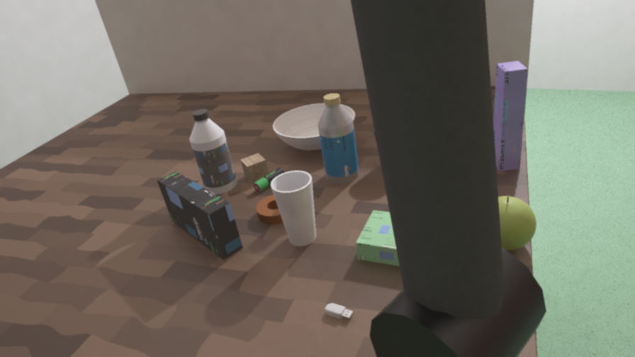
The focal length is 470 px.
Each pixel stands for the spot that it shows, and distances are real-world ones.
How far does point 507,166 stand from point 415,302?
0.612 meters

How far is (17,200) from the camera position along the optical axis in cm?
106.7

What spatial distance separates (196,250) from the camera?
2.634 feet

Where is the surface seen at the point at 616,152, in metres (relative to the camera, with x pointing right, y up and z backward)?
(1.425, 0.123, -2.229)

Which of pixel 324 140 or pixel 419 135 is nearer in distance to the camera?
pixel 419 135

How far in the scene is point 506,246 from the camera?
26.11 inches

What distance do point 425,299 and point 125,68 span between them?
1.563 m

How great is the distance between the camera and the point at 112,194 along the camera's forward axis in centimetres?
102.6

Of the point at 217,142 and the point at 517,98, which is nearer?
the point at 517,98

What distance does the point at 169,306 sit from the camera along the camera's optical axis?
27.29 inches

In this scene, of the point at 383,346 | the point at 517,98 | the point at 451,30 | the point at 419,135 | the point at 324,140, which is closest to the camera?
the point at 451,30

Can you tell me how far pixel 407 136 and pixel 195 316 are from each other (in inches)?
19.87

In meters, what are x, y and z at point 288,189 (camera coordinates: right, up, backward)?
(-0.047, -0.018, -0.771)

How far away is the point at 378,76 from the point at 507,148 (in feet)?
2.170

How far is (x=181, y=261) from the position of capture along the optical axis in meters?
0.782

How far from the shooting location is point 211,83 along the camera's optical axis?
153.9cm

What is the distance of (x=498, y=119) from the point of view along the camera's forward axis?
84.5 centimetres

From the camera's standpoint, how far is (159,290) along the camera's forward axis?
72.8cm

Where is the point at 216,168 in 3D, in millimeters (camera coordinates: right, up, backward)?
(-201, 19, -932)

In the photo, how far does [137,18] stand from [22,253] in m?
0.906

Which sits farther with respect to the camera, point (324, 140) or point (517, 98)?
point (324, 140)

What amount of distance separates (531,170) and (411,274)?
6.895ft

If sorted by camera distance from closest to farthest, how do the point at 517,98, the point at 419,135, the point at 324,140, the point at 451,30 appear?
1. the point at 451,30
2. the point at 419,135
3. the point at 517,98
4. the point at 324,140
